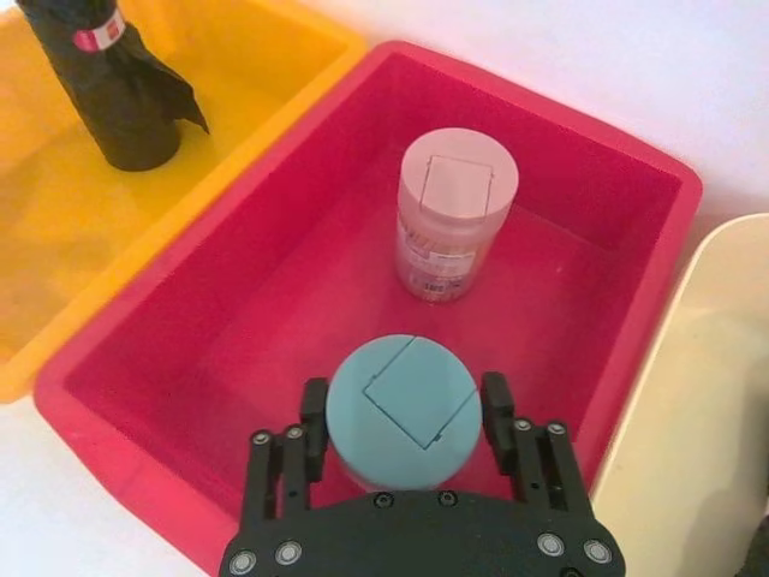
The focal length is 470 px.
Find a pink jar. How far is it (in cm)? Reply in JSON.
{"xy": [458, 191], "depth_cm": 19.1}
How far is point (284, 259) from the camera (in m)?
0.260
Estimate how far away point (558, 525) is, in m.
0.098
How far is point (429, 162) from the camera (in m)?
0.197
